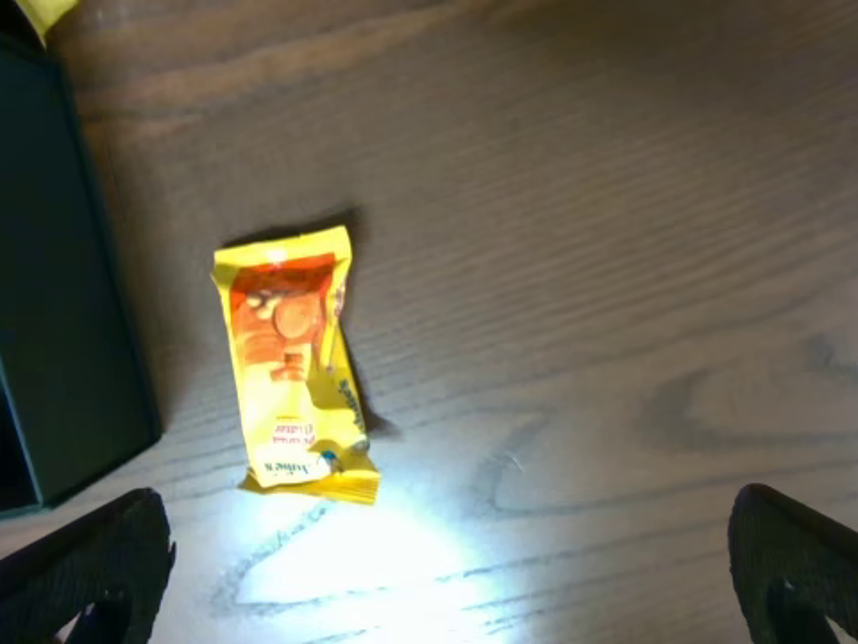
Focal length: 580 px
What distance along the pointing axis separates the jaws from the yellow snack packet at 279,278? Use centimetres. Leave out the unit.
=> 16.3
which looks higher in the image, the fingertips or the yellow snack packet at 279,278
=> the yellow snack packet at 279,278
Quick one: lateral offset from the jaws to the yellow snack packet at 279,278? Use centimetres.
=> left: 7.0
